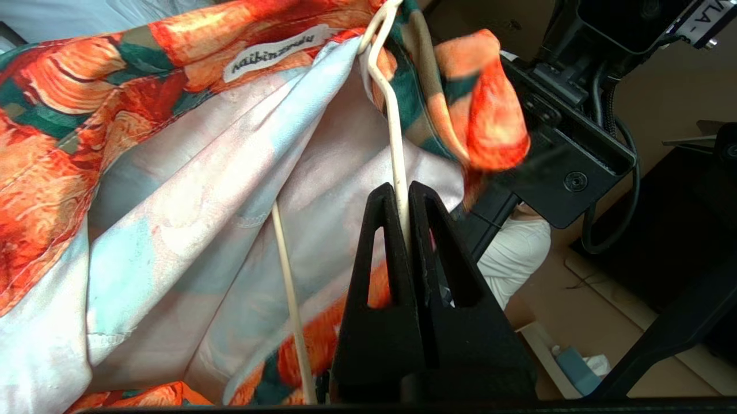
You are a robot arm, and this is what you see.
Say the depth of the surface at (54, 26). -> about 126 centimeters
